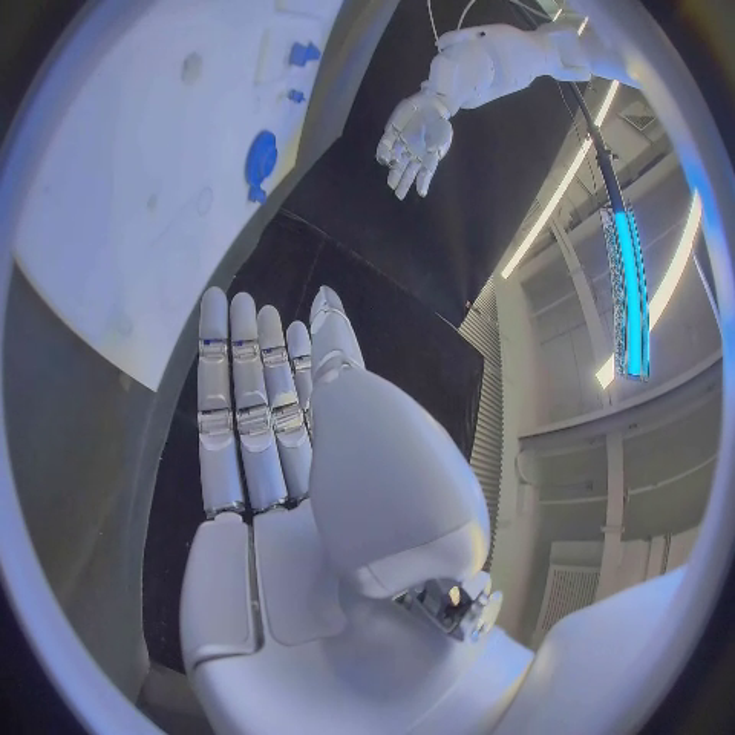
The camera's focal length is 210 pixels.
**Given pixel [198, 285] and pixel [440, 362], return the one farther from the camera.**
pixel [440, 362]

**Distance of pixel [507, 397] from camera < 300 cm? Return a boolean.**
true

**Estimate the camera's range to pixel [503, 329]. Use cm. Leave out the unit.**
164.4

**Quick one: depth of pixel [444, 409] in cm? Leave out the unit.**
102.4

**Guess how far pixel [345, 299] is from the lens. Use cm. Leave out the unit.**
88.8

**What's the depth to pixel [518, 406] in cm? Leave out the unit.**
150.3

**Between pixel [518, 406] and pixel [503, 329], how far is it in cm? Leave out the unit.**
57.8

